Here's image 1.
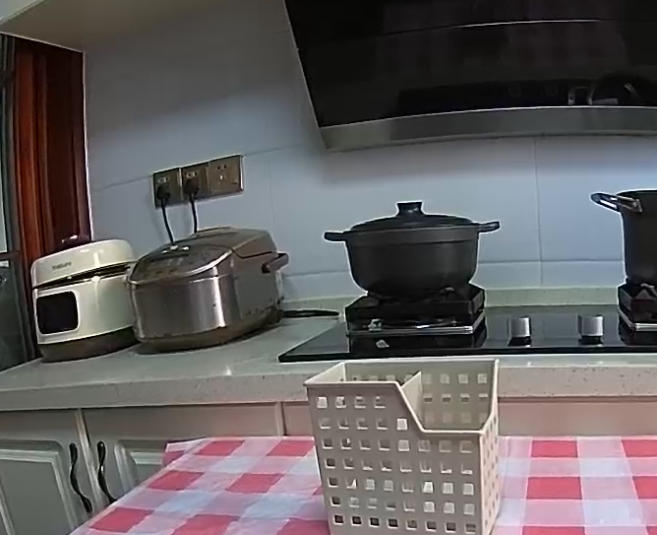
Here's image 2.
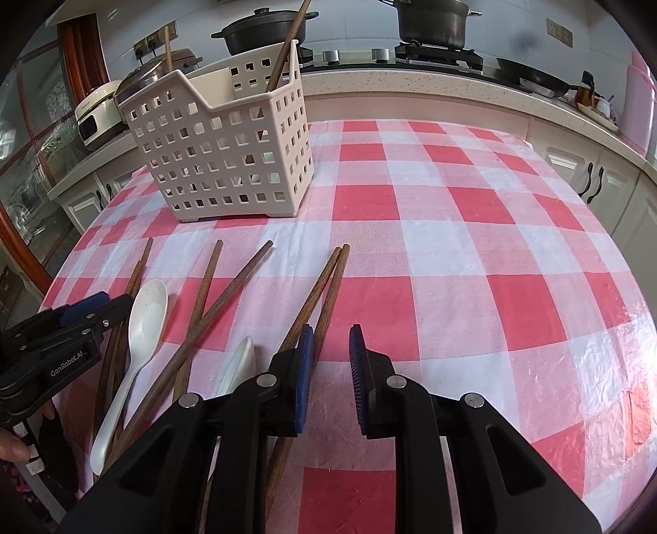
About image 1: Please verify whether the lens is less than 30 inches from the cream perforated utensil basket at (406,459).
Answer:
yep
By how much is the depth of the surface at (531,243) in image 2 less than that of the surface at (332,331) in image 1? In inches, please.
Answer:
35.6 inches
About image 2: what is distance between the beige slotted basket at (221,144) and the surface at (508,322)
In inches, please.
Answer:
9.2 inches
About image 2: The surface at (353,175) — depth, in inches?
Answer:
9.9 inches
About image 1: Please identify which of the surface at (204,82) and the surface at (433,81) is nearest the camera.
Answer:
the surface at (433,81)
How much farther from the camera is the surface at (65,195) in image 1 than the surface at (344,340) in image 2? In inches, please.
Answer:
57.4 inches
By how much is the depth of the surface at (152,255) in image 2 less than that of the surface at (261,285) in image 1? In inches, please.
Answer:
40.2 inches
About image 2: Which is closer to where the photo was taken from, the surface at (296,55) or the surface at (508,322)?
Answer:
the surface at (508,322)
